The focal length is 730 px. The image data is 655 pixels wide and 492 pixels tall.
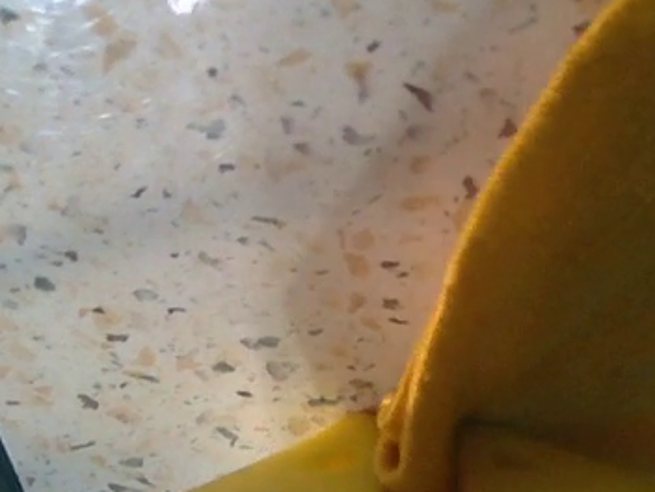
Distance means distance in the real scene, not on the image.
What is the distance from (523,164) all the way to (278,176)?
0.074 feet

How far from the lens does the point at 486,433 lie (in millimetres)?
83

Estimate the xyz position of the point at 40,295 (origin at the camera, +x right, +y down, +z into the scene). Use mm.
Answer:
(-31, 5, 84)

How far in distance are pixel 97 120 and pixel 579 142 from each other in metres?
0.042

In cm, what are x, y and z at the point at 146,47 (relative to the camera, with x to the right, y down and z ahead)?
(-1.5, -1.7, 6.1)

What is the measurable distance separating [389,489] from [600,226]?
1.32 inches

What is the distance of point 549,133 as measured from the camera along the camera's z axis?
0.059m

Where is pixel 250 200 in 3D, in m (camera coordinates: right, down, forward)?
(-0.007, -0.004, 0.071)

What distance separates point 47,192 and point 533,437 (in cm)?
5.8

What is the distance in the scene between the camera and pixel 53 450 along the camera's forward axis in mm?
104

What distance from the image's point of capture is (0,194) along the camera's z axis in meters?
0.075

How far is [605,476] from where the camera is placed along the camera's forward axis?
2.84 inches

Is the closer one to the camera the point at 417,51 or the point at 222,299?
the point at 417,51

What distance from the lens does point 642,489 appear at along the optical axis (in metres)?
0.069

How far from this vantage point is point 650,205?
61mm

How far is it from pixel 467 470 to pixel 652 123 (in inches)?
1.56

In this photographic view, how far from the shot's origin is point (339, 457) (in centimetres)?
8.2

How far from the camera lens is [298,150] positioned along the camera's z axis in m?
0.066

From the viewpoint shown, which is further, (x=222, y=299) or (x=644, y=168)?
(x=222, y=299)

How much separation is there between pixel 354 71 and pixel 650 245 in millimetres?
31

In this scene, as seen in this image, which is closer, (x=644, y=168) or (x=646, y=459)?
(x=644, y=168)
